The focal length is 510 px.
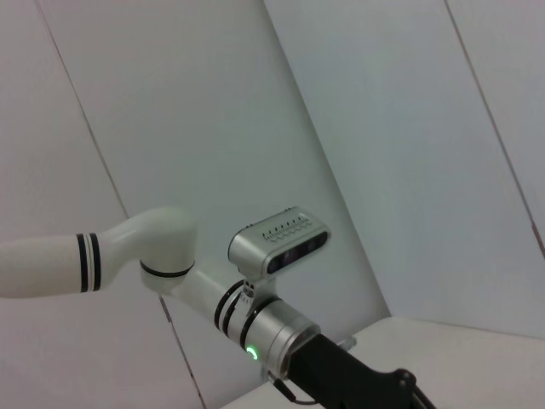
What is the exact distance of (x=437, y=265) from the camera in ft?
2.777

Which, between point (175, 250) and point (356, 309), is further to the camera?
point (356, 309)

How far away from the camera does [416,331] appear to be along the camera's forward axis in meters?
0.865

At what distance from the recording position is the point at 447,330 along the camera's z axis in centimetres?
83.0

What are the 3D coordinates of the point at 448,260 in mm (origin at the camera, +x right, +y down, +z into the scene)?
(269, 86, 819)

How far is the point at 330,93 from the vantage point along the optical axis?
0.944 meters

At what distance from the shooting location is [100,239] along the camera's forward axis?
53.5 centimetres

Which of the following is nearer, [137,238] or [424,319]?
[137,238]

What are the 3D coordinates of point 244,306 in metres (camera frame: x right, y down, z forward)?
(-0.034, 0.103, 0.527)

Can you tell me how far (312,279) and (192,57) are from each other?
47.3 centimetres

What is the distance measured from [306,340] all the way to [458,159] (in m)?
0.382

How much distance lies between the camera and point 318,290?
0.998 metres

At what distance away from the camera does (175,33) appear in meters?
0.948

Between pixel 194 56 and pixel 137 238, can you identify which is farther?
pixel 194 56

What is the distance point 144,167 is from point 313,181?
323mm

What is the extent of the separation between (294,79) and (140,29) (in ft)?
0.984

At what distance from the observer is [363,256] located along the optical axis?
103.9 cm

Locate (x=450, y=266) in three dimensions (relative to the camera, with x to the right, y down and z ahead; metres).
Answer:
(0.272, 0.096, 0.821)

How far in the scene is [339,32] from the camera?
0.872m

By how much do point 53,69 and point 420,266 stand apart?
0.704 metres

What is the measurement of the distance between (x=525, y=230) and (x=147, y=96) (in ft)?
2.123
